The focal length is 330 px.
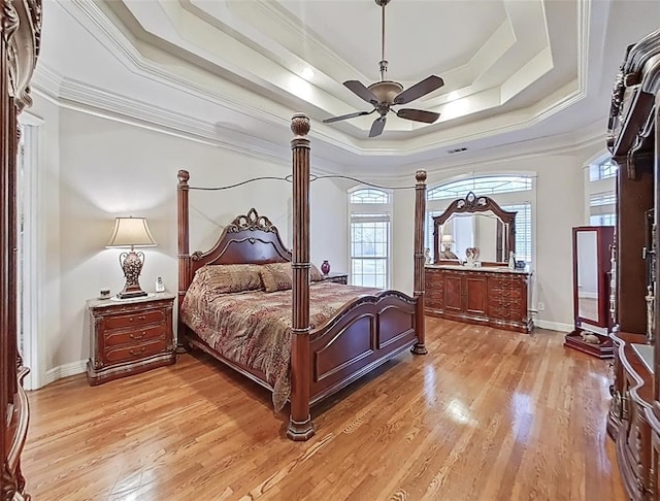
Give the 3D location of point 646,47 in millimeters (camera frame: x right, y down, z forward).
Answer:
(1229, -788, 1287)

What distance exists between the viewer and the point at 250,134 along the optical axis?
193 inches

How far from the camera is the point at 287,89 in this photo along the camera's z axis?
13.2 feet

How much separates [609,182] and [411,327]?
3.33 meters

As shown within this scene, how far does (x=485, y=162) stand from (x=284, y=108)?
359cm

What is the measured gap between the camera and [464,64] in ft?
13.7

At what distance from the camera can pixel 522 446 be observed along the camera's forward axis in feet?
7.45

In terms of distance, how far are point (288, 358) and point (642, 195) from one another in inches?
105

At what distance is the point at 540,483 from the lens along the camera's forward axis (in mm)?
1928

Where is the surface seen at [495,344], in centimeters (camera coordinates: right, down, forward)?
(219, 125, 439)

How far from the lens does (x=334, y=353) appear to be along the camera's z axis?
2.82 metres

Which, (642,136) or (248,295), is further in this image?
(248,295)

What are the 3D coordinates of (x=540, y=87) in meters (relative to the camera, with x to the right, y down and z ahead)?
(2.52, -1.95, 3.96)

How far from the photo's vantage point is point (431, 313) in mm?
5977

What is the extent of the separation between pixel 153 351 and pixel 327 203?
3998mm

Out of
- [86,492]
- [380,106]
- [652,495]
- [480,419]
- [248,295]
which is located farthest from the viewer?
[248,295]

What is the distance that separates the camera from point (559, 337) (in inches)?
186

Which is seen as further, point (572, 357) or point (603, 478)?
point (572, 357)

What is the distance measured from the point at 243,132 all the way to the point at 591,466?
504cm

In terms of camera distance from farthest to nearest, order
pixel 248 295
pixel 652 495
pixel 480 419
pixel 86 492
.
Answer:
pixel 248 295
pixel 480 419
pixel 86 492
pixel 652 495

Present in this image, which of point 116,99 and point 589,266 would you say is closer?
point 116,99

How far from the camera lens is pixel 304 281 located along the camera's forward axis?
2.43 m

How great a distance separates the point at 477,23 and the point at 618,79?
213 cm
